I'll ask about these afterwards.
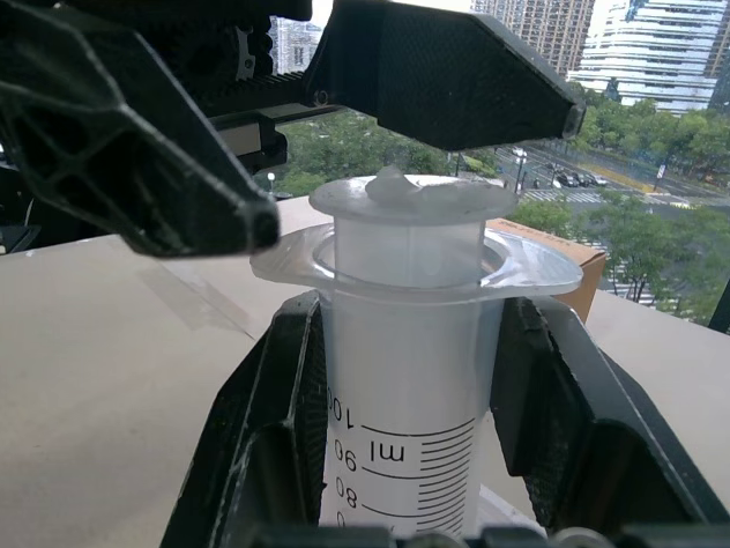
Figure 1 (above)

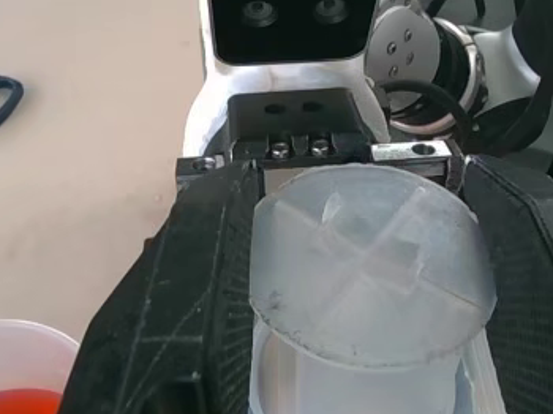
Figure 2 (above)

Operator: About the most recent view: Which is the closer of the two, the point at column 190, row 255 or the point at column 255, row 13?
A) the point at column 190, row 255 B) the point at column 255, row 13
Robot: A) the point at column 190, row 255
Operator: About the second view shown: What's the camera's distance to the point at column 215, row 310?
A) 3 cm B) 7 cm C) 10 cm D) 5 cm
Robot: B) 7 cm
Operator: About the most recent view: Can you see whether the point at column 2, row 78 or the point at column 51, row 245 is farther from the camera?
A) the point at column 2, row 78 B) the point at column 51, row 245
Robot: A) the point at column 2, row 78
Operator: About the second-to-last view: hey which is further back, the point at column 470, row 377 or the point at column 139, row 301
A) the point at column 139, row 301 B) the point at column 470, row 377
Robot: A) the point at column 139, row 301
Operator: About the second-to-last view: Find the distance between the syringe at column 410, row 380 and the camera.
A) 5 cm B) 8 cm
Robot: B) 8 cm
